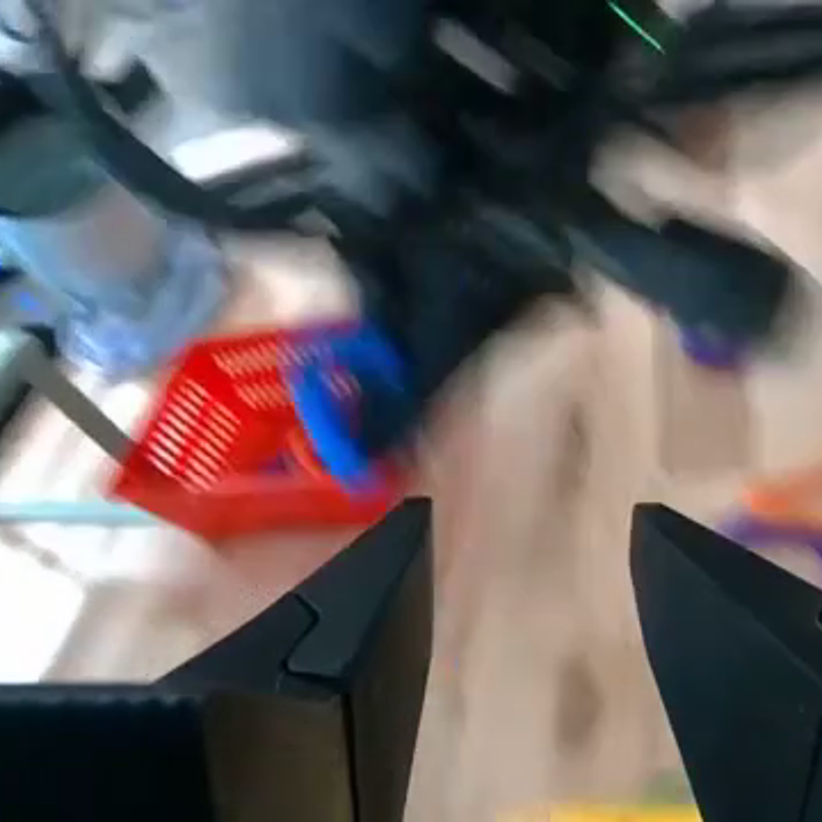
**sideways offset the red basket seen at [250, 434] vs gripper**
Left: 143mm

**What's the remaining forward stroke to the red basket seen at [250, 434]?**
Approx. 326mm

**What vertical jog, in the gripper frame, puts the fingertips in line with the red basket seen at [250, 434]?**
Down: 110mm

